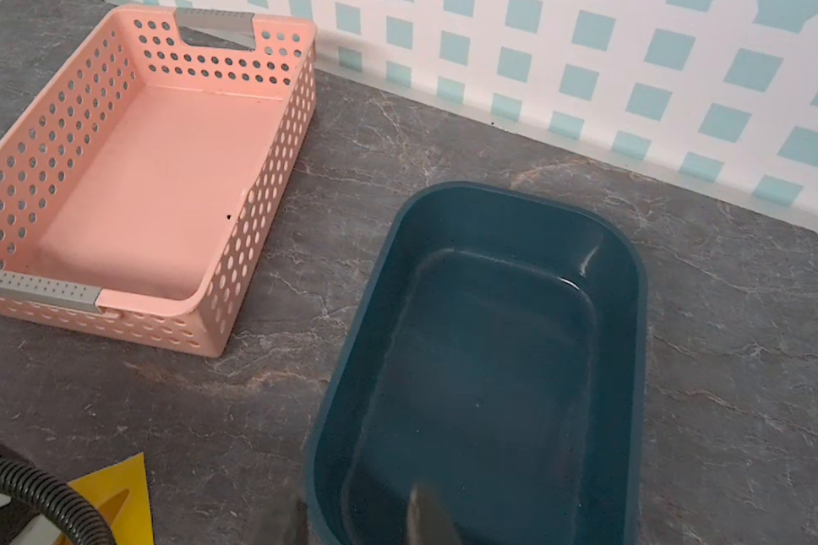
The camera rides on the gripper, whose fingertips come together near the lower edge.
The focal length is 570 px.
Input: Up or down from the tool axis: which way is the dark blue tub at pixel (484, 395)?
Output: Down.
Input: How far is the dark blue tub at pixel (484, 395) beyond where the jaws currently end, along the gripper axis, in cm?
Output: 22cm.
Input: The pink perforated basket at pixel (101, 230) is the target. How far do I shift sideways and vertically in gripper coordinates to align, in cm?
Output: 21cm to the left, 15cm down.
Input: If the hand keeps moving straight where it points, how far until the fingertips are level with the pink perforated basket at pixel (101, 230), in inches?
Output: 14in.
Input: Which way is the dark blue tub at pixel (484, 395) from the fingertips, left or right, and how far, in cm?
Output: 9cm to the right.
